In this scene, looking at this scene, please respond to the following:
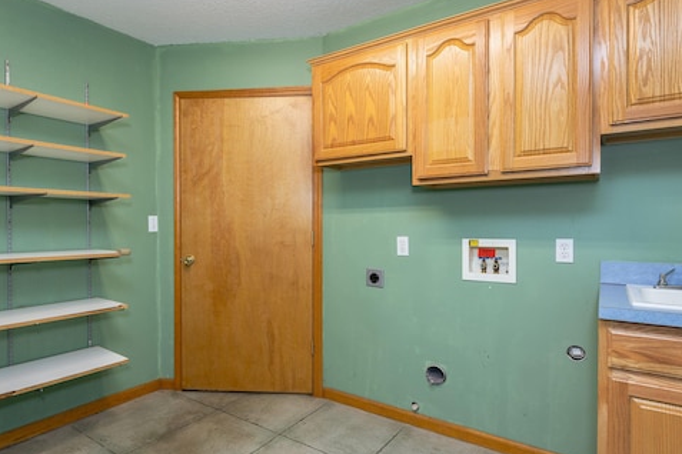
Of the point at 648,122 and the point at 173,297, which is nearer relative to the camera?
the point at 648,122

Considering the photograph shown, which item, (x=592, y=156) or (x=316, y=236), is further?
(x=316, y=236)

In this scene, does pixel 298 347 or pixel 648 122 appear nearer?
pixel 648 122

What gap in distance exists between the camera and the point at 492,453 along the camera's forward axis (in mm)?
2296

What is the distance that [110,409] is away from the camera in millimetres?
2572

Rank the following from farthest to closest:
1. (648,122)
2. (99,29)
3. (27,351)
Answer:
(99,29) > (27,351) > (648,122)

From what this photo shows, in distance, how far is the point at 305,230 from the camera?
290cm

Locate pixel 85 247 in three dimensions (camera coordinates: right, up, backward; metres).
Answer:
(-1.65, -0.14, -2.47)

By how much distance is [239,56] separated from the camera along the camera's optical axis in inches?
116

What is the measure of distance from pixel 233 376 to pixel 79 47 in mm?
2448

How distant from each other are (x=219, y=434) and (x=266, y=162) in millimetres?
1806

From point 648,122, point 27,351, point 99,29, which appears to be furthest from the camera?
point 99,29

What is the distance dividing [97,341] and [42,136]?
4.43 ft

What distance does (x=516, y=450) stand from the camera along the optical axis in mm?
2265

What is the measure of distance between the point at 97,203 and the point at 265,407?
5.79 feet

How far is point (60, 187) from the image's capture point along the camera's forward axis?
236 cm

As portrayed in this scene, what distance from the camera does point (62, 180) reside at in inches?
93.3

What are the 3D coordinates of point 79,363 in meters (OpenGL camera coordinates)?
(-1.52, -0.80, -2.21)

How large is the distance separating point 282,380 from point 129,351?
1.11 meters

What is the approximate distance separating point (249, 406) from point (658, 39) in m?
2.84

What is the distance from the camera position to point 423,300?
2.55 m

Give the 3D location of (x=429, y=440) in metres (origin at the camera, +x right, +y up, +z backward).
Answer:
(0.50, -1.23, -2.39)

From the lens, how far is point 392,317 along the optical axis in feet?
8.68
